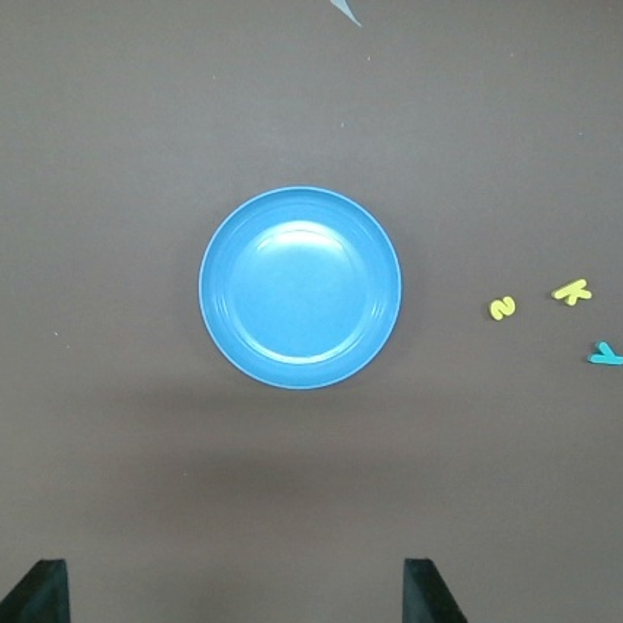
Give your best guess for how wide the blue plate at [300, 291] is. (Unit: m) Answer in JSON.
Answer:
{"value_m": 0.196}
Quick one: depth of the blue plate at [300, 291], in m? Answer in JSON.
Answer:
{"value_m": 0.570}
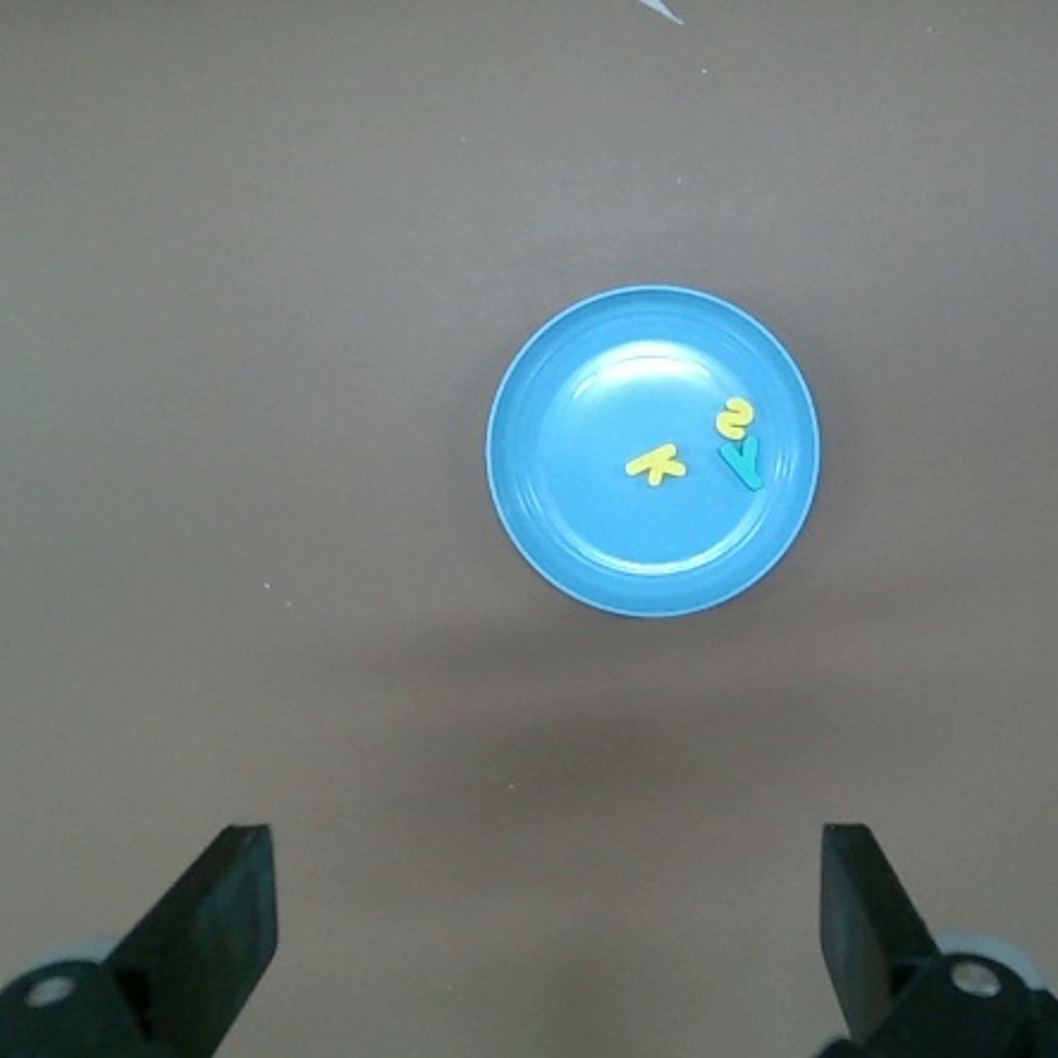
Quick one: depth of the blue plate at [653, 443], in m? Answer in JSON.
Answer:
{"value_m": 0.565}
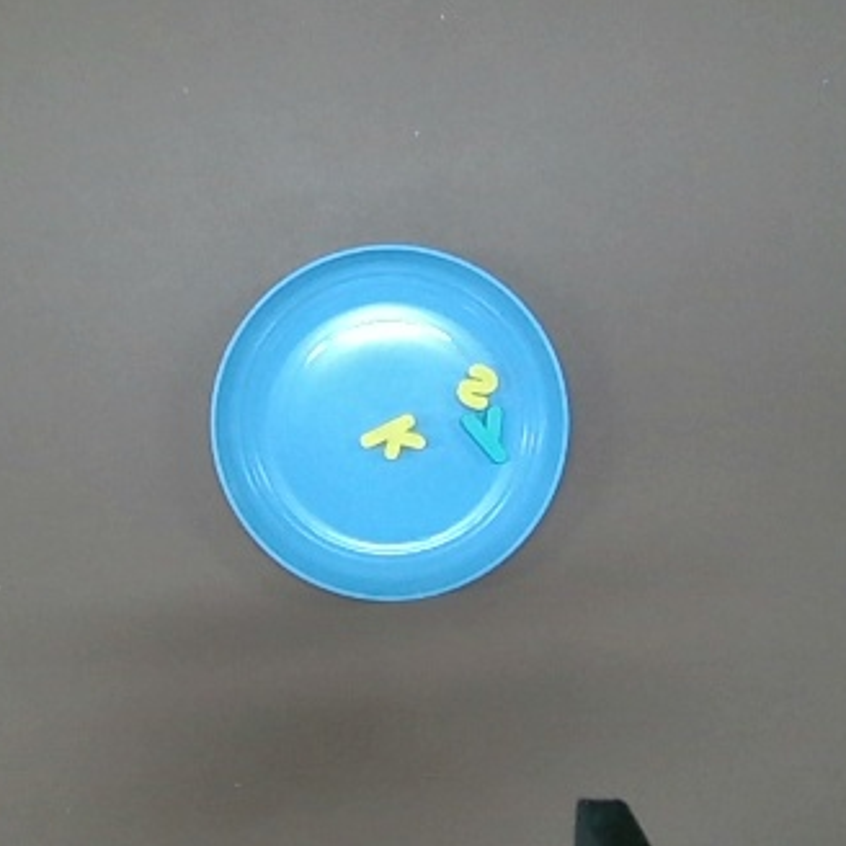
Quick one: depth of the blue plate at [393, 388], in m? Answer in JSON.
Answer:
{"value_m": 0.567}
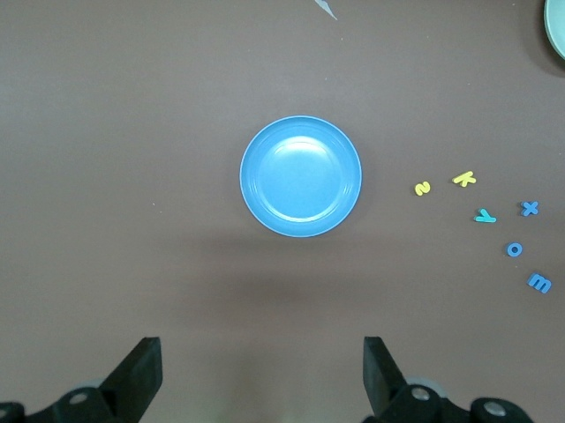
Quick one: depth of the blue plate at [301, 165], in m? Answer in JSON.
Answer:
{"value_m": 0.568}
